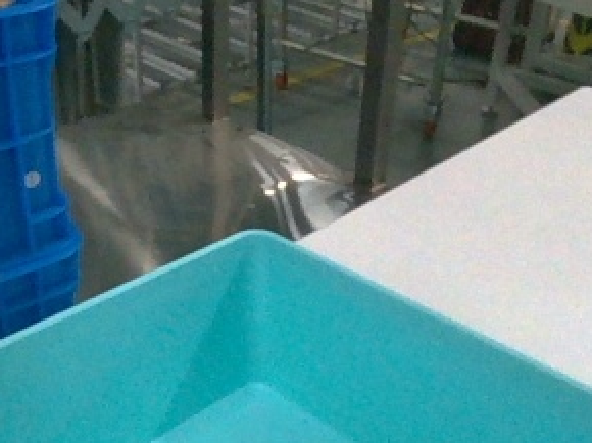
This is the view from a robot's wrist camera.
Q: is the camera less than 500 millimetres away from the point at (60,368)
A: Yep.
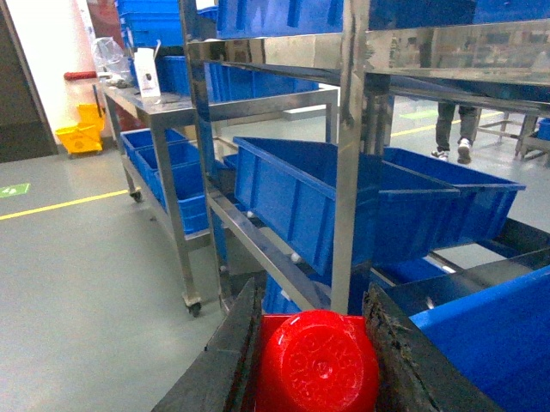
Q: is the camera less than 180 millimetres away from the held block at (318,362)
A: Yep.
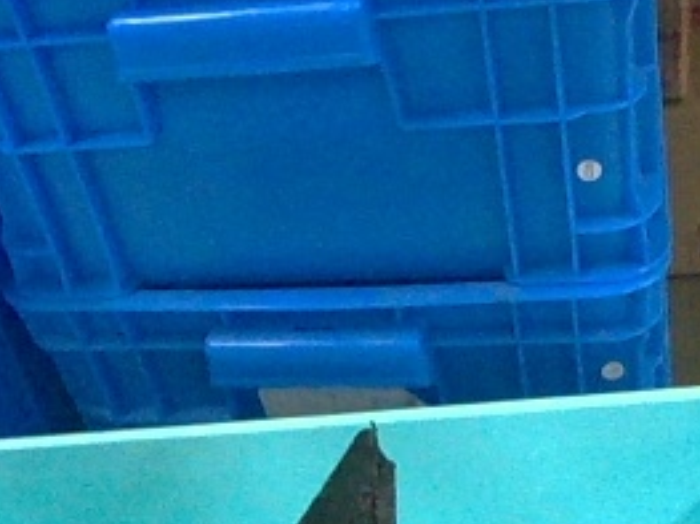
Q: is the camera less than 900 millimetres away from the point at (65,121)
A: Yep.
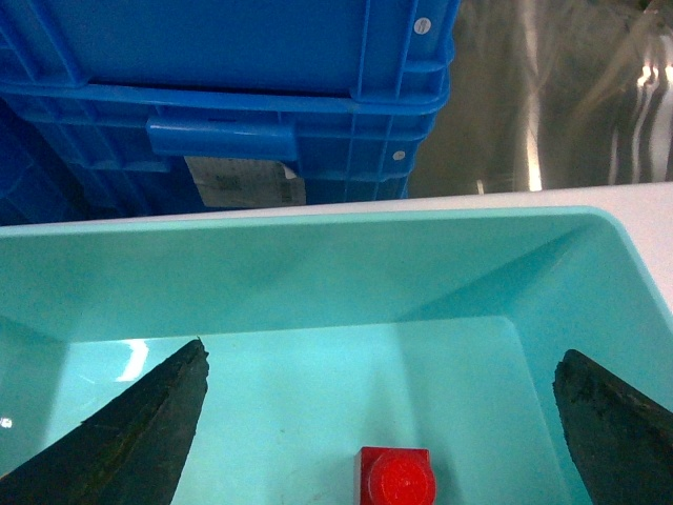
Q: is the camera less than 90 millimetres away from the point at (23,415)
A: Nope.
